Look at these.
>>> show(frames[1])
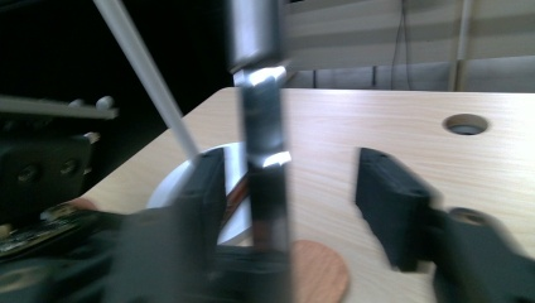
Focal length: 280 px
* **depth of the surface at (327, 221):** 30.4 cm
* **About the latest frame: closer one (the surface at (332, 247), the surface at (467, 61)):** the surface at (332, 247)
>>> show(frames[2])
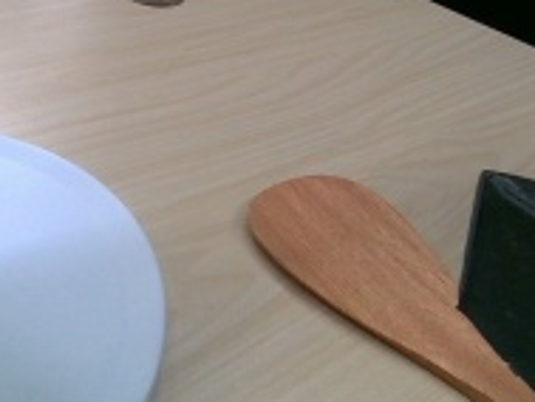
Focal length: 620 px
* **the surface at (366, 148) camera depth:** 36.7 cm
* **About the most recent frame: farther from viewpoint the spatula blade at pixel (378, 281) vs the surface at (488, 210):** the spatula blade at pixel (378, 281)
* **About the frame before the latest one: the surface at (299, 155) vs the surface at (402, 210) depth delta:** 33.8 cm
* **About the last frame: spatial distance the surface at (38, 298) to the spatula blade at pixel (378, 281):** 14.0 cm
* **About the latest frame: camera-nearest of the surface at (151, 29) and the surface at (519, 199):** the surface at (519, 199)
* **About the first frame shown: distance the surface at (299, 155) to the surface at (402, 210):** 33.8 cm
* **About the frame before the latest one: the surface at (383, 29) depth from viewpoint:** 132.2 cm
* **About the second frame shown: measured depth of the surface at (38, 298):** 21.4 cm
